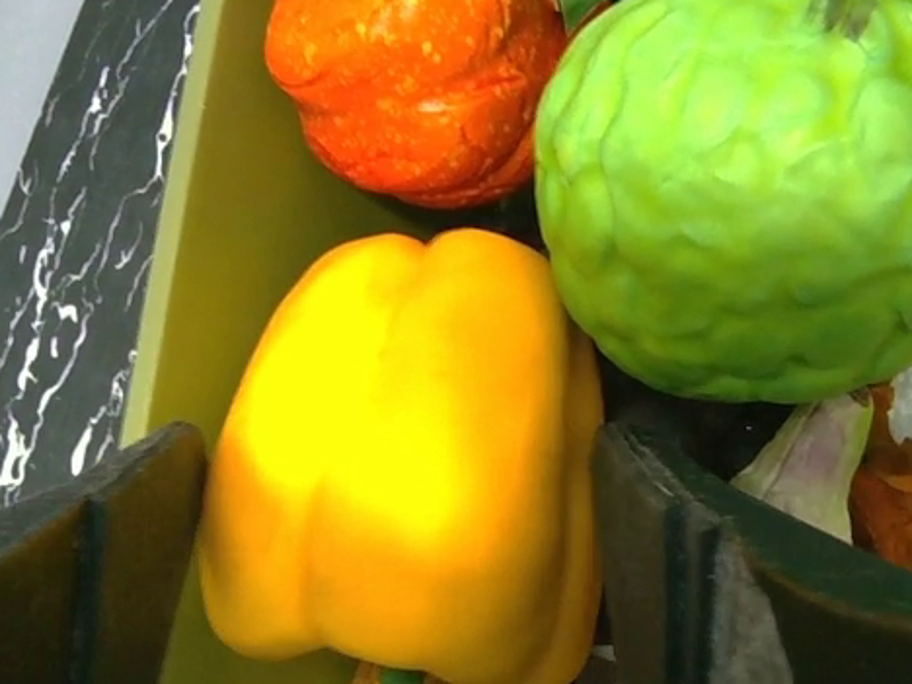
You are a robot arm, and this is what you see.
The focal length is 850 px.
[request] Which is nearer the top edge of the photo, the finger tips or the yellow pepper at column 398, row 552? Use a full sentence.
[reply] The finger tips are closer to the top edge than the yellow pepper at column 398, row 552.
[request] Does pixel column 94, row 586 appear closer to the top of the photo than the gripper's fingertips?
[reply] No.
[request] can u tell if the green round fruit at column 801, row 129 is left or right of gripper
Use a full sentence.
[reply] The side of the gripper that the green round fruit at column 801, row 129 is on is the right.
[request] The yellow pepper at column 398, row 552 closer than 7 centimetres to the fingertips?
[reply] Yes.
